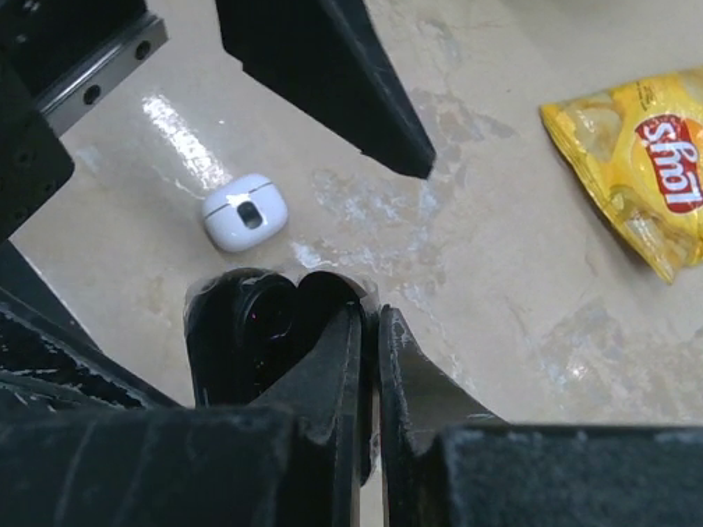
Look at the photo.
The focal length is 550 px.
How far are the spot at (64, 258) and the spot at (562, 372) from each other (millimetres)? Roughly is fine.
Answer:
357
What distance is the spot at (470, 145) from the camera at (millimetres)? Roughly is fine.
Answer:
428
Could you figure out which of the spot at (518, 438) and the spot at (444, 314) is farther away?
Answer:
spot at (444, 314)
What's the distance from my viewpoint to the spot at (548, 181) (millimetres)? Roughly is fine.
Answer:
435
